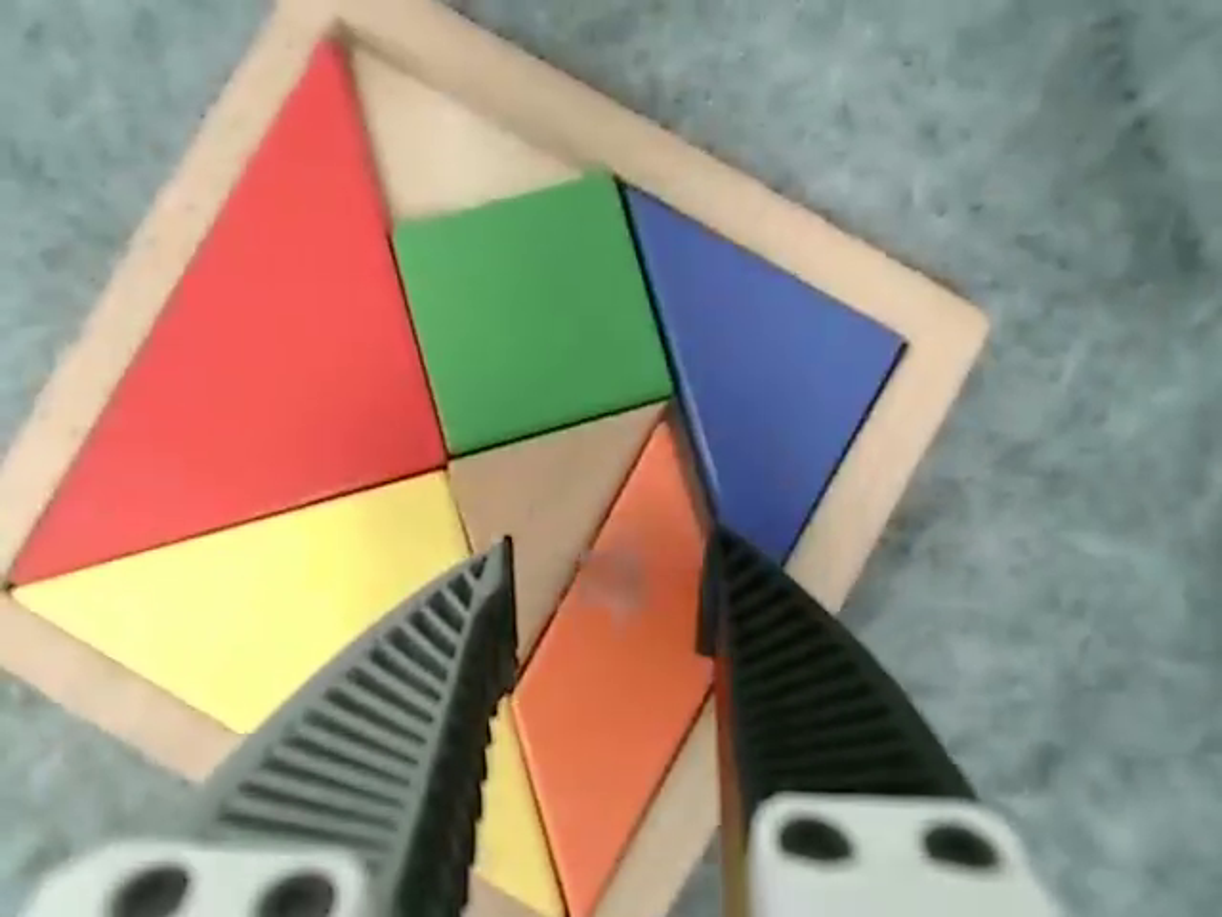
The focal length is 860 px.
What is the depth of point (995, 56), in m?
0.143
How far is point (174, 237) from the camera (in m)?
0.134
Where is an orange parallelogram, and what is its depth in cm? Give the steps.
Location: (611, 688)
Edge pixels: (544, 630), (700, 712)
Span in pixels = √((700 − 544)² + (712 − 630)²) = 176 px
Actual span ≈ 2.6 cm
Depth = focal length × actual span ÷ span in pixels = 860 × 2.6 ÷ 176 = 12.7 cm
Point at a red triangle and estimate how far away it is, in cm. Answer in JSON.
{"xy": [268, 363], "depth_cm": 13.2}
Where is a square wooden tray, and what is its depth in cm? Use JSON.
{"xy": [764, 228], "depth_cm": 13.3}
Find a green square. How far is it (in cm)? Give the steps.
Location: (526, 314)
Edge pixels: (501, 200), (562, 426)
Span in pixels = √((562 − 501)² + (426 − 200)²) = 234 px
Actual span ≈ 3.6 cm
Depth = focal length × actual span ÷ span in pixels = 860 × 3.6 ÷ 234 = 13.2 cm
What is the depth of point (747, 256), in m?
0.133
